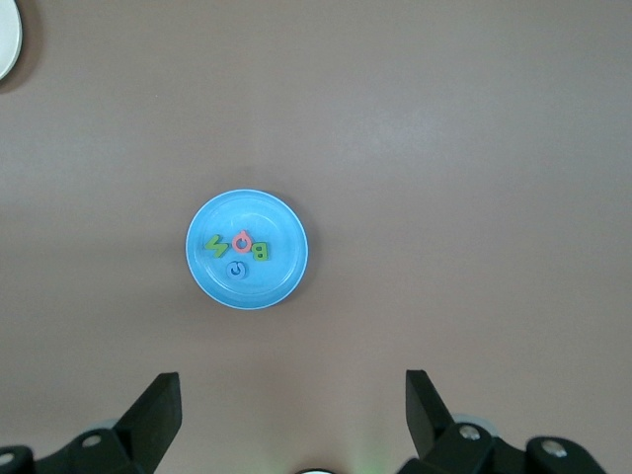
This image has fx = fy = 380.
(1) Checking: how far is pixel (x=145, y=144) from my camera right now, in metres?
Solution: Roughly 0.620 m from the viewpoint.
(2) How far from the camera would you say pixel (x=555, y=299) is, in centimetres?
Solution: I'd estimate 64.1 cm.
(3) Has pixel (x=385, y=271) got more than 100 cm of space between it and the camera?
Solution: no
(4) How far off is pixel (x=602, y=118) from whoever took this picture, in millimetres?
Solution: Maybe 594 mm.
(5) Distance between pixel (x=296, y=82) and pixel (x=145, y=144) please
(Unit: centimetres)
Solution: 26.5 cm or so.
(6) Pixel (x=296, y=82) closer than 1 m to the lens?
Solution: yes
